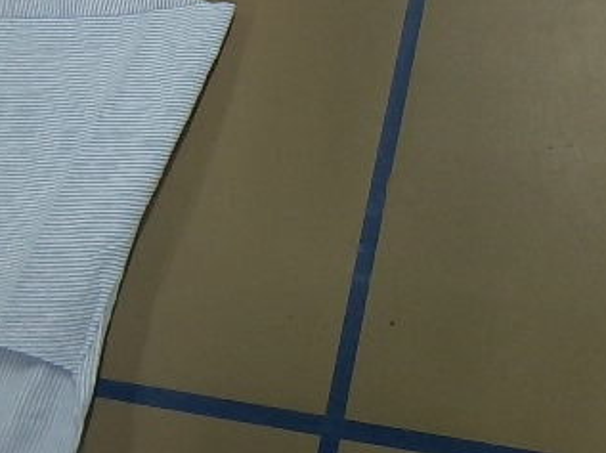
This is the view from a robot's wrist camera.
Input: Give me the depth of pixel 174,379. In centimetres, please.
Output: 48.0
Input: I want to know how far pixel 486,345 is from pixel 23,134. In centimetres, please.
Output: 28.9
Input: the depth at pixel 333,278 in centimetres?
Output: 47.8
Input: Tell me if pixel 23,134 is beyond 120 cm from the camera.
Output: no
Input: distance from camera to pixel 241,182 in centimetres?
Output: 50.2
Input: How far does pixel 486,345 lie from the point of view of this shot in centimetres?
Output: 45.4
